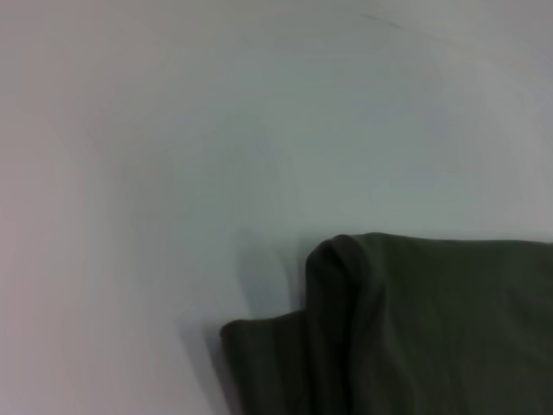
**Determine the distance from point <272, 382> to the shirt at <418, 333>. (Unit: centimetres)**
8.6 cm

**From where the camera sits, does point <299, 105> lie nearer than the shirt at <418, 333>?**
No

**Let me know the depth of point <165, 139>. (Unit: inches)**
11.1 in

